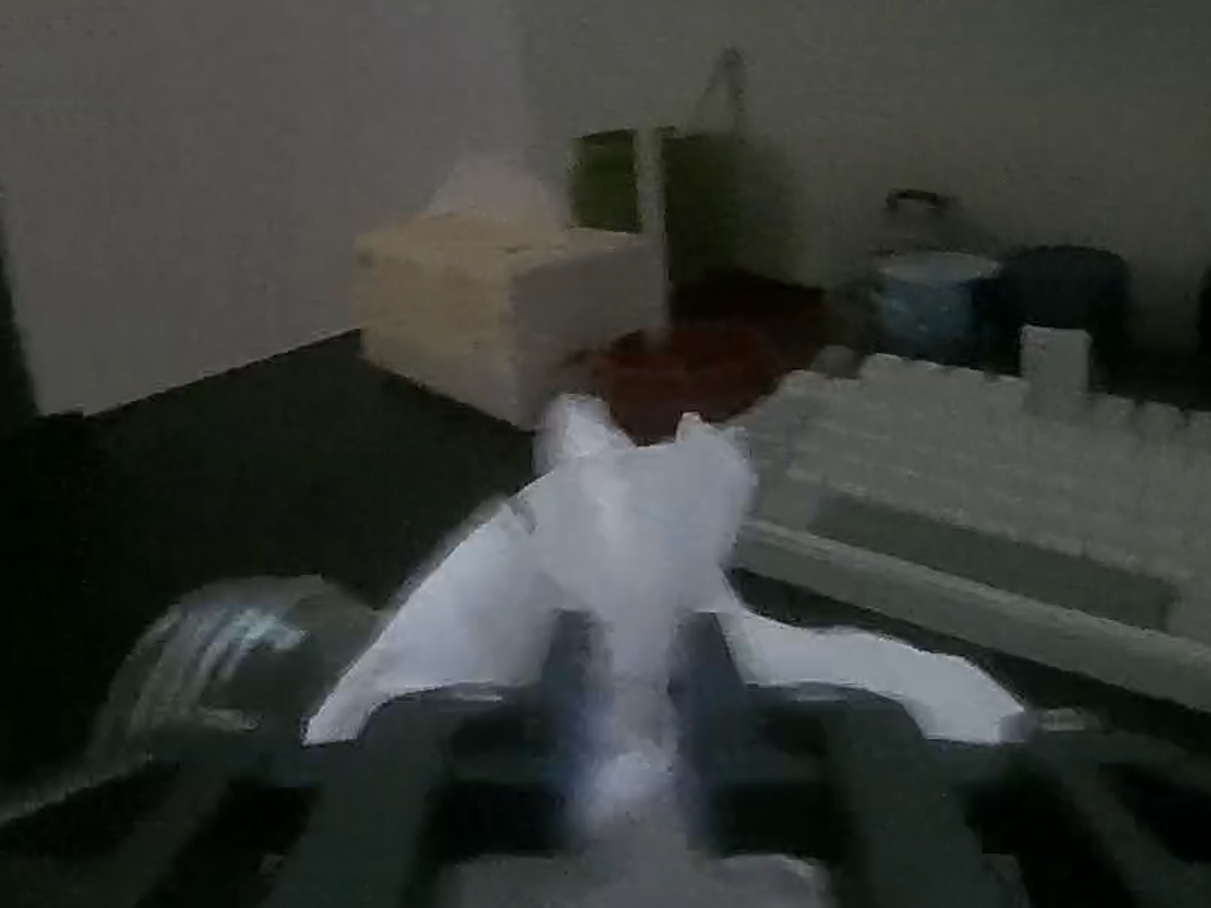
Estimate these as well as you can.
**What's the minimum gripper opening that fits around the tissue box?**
8.9 cm.

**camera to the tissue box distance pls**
50.7 cm.

